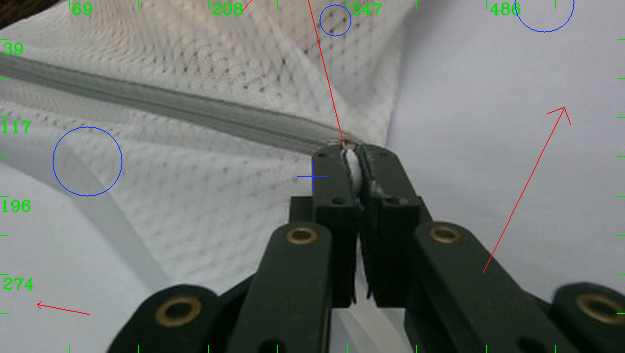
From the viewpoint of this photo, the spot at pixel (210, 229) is 14.4 centimeters away.
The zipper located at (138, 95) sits 18.3 centimeters from the camera.
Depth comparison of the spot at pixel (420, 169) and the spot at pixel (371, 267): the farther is the spot at pixel (420, 169).
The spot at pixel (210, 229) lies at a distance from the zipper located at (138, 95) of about 8.4 centimeters.
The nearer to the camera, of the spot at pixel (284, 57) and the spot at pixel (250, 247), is the spot at pixel (250, 247).
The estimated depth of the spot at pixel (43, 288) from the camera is 16.4 centimeters.
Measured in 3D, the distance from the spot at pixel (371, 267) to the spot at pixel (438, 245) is 1.9 centimeters.
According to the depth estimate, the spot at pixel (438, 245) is 7.0 centimeters from the camera.
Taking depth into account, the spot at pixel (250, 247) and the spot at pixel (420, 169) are 7.4 centimeters apart.
